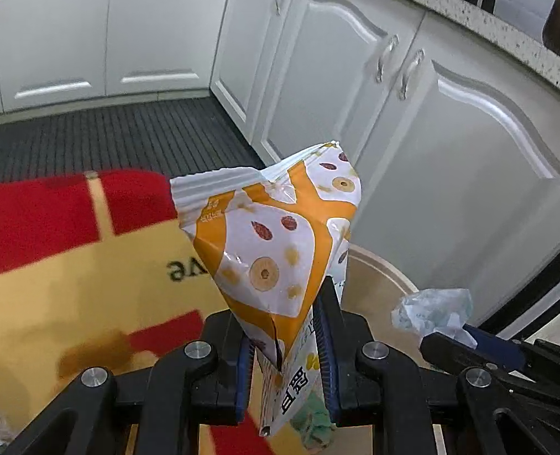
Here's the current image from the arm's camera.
Which is the more distant of the blanket seen at <79, 287> and the orange snack bag seen at <276, 242>?
blanket
Between the spot at <379, 246> and the spot at <296, 132>, what's closest to the camera?
spot at <379, 246>
What's the camera depth reading for the spot at <474, 145>? Measure in centimetres. Number only.
49.0
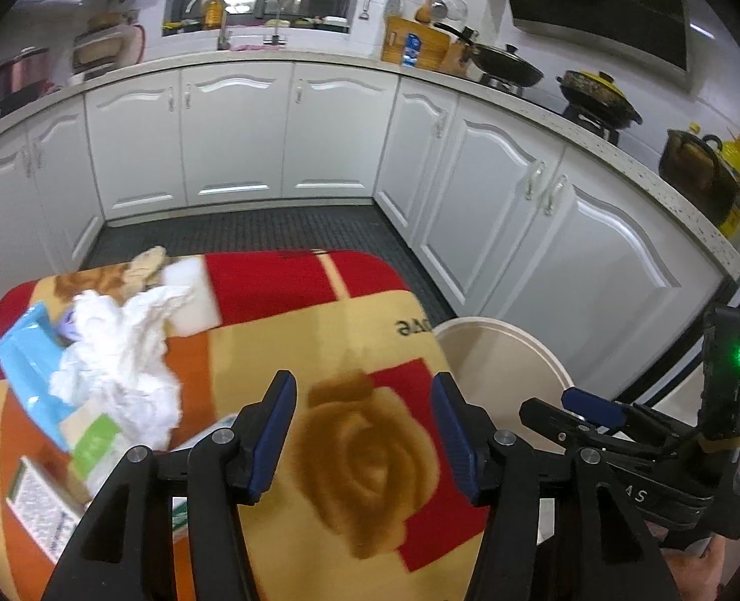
Which is the more distant of the fuzzy rose-patterned blanket seen at <367, 339> and the spot at <363, 151>?
spot at <363, 151>
Between the spot at <228, 244> and the spot at <314, 517>, what's closest to the camera?
spot at <314, 517>
What's the camera depth reading for the spot at <167, 163>? Measure in centimetres. Number only.
99.1
